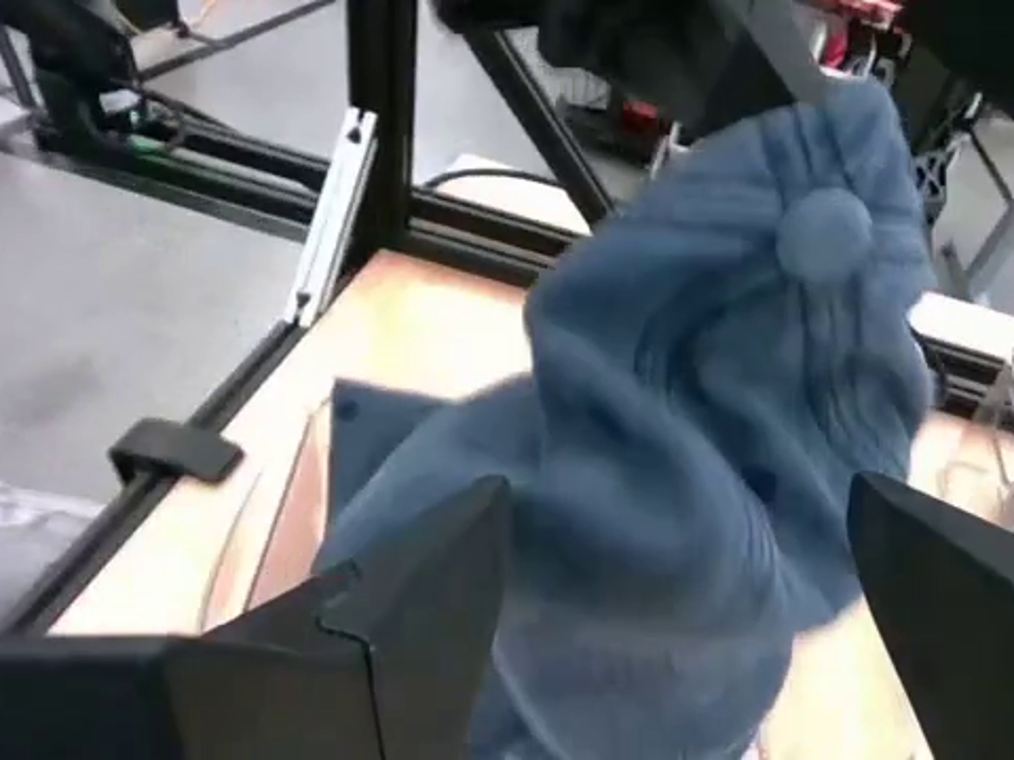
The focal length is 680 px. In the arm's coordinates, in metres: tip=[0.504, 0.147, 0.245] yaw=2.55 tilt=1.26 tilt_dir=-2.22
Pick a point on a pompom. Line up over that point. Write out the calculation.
Pompom: at (829, 222)
Spot straight below the gripper: (672, 506)
Offset right in the image ≈ 0.020 m
Offset up in the image ≈ 0.033 m
Image right, in the arm's axes = (cos(yaw), sin(yaw)) = (cos(2.55), sin(2.55)) = (-0.830, 0.558)
Image up, in the arm's axes = (-sin(yaw), cos(yaw)) = (-0.558, -0.830)
Move = offset right · image right + offset up · image up = 0.020 · (-0.830, 0.558) + 0.033 · (-0.558, -0.830) = (-0.035, -0.016) m
Goal = tip + move = (0.504, 0.147) + (-0.035, -0.016) = (0.469, 0.131) m
Distance to move = √((-0.035)² + (-0.016)²) = 0.038 m
Lined up before moving (within 0.02 m)? 0.038 ≥ 0.02, so no
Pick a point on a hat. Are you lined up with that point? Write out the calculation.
Hat: at (734, 425)
Spot straight below the gripper: (672, 506)
Offset right in the image ≈ 0.011 m
Offset up in the image ≈ 0.016 m
Image right, in the arm's axes = (cos(yaw), sin(yaw)) = (cos(2.55), sin(2.55)) = (-0.830, 0.558)
Image up, in the arm's axes = (-sin(yaw), cos(yaw)) = (-0.558, -0.830)
Move = offset right · image right + offset up · image up = 0.011 · (-0.830, 0.558) + 0.016 · (-0.558, -0.830) = (-0.018, -0.007) m
Goal = tip + move = (0.504, 0.147) + (-0.018, -0.007) = (0.486, 0.140) m
Distance to move = √((-0.018)² + (-0.007)²) = 0.019 m
Lined up (within 0.02 m)? 0.019 < 0.02, so yes
